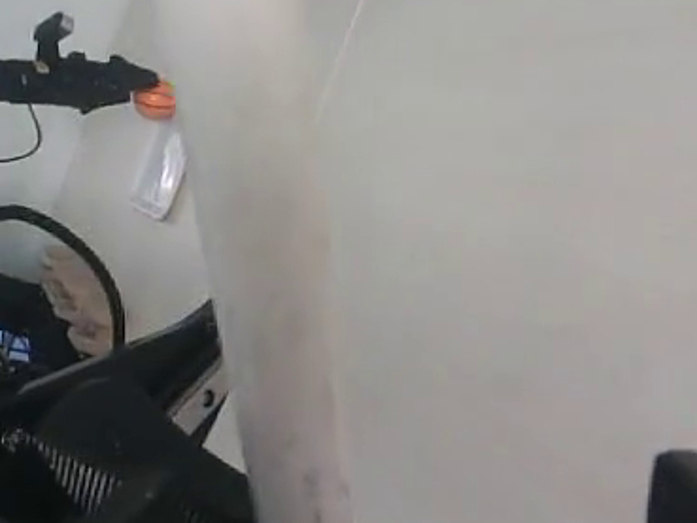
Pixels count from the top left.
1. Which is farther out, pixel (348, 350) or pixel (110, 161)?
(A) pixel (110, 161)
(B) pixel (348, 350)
(A) pixel (110, 161)
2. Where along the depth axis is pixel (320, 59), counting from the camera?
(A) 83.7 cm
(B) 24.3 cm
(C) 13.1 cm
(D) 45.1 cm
(A) 83.7 cm
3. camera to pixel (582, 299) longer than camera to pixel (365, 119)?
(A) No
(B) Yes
(A) No
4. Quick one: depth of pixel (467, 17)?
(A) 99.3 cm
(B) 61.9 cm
(B) 61.9 cm
